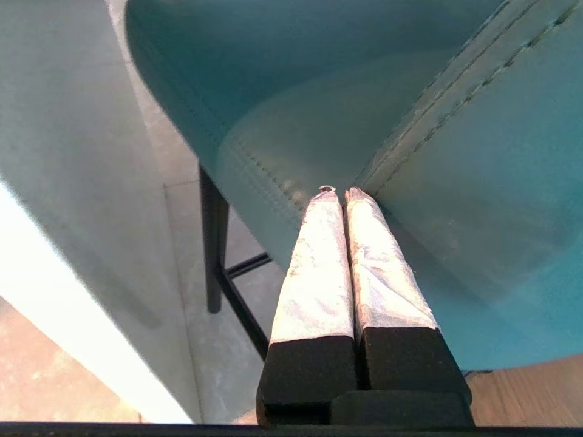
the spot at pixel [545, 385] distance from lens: 75.0 cm
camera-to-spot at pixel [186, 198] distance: 99.2 cm
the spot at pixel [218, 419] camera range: 67.5 cm
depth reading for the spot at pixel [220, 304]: 78.4 cm
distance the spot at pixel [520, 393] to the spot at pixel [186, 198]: 84.5 cm
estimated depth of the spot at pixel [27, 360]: 71.6 cm
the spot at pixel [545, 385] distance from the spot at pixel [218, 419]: 63.3 cm
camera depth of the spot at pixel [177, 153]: 109.6 cm
